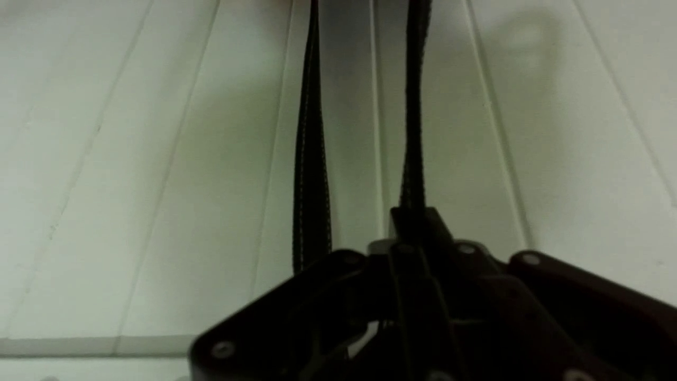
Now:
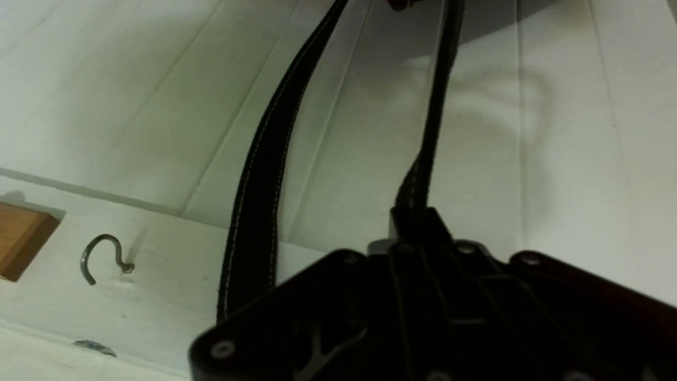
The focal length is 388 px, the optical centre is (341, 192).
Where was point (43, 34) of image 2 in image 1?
[108, 146]
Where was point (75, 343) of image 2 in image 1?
out of view
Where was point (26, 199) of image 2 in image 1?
out of view
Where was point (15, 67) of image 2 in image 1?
[94, 198]
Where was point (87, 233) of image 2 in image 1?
out of view
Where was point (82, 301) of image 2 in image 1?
out of view
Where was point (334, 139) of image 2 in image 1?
[528, 178]
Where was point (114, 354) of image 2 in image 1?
out of view
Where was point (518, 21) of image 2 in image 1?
out of view
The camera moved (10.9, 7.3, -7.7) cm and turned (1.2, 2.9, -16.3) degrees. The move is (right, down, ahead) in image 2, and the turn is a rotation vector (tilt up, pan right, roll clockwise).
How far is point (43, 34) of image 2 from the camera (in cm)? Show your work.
Same point in image 1: (108, 146)
Lens distortion: small
Without the rotation = (108, 146) rotated by (-1.2, -2.9, 16.3) degrees = (104, 85)
Parallax in x = 104 - 43 = 61 px
Pixels from centre = 104 - 341 = -237 px
Depth = (focal length * move right - pixels from centre * move ahead) / parallax = (388 * 10.9 - (-237) * (-7.7)) / 61 = (4229.2 - 1824.9) / 61 = 2404.3 / 61 = 39.4 cm
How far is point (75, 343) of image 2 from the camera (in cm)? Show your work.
Same point in image 1: out of view, so can't triangulate
Estimated depth ≈ 22.1 cm
